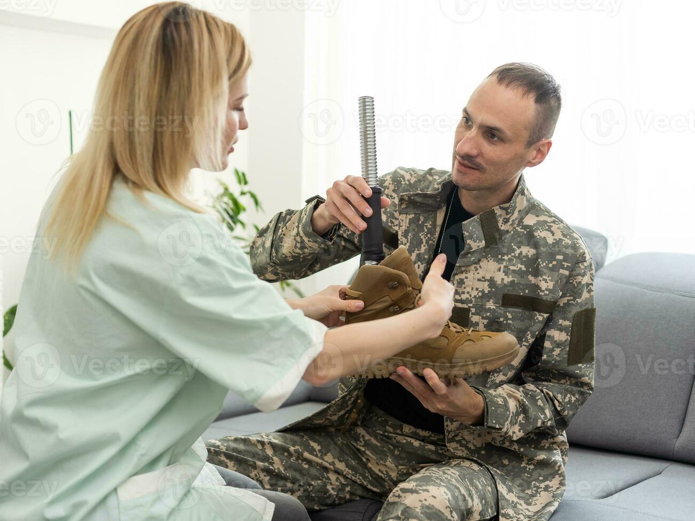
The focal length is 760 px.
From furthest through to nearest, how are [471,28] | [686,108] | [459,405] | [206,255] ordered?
[471,28] > [686,108] > [459,405] > [206,255]

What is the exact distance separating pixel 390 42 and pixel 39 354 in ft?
7.50

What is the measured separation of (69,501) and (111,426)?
105mm

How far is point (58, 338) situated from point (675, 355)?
147 cm

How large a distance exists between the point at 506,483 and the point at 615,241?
4.05 ft

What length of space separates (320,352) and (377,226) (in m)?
0.46

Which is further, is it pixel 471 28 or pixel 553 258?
pixel 471 28

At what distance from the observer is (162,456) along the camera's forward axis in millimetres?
1057

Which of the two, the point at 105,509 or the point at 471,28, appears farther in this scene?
the point at 471,28

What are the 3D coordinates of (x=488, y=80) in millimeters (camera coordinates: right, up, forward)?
(301, 384, 1615)

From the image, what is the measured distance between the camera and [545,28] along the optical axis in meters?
2.58

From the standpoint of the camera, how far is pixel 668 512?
1498mm

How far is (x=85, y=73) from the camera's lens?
3.04 meters

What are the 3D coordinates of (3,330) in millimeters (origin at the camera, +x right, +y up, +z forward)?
(-1196, -243, 2667)

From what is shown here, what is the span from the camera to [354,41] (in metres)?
3.08

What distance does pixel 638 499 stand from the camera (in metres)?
1.58

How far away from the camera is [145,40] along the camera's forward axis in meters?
1.02

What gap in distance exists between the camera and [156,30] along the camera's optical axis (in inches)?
40.3

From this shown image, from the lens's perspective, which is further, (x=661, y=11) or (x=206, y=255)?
(x=661, y=11)

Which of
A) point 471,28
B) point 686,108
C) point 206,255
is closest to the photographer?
point 206,255

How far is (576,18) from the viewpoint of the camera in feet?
8.22

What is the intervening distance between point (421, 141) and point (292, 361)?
206 cm

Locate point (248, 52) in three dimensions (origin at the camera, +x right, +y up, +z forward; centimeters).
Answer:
(-15, 31, 113)
